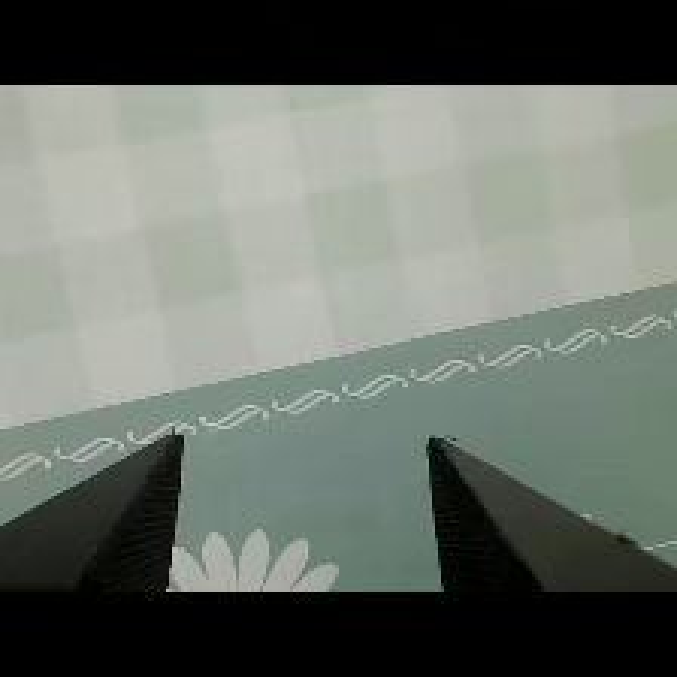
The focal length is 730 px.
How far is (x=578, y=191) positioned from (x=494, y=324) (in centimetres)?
7.8

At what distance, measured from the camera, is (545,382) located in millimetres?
353

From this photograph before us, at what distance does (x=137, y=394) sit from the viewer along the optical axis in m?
0.344

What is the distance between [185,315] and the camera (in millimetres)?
343

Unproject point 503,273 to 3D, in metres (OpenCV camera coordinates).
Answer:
(0.091, -0.037, 0.353)

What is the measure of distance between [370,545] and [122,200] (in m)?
0.201

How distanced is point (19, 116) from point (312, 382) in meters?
0.181

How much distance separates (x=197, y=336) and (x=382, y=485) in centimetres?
11.3

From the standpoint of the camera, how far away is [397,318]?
349 mm

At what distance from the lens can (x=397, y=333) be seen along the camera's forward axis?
0.349 metres

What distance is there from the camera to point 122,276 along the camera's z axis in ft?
1.111

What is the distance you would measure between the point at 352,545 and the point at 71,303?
0.574 ft

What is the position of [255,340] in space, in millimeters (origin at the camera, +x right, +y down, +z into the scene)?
(-29, -5, 346)

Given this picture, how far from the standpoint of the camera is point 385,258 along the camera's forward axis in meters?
0.347

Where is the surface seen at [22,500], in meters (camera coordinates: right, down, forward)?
(-0.135, 0.069, 0.335)

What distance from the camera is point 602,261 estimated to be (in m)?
0.357

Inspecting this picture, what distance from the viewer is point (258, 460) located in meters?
0.345

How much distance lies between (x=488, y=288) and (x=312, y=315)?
86 mm
